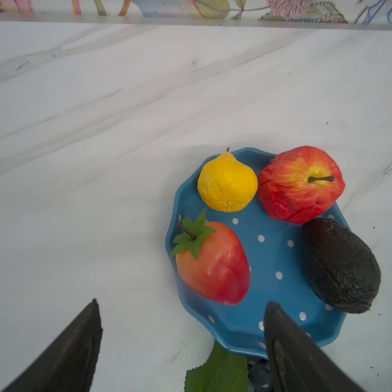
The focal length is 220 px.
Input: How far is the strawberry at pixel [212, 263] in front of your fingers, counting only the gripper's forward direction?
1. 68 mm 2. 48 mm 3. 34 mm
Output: 1. 68 mm
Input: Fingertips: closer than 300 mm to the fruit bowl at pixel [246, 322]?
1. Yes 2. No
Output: 1. Yes
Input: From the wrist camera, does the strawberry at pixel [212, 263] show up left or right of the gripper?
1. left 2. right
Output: 2. right
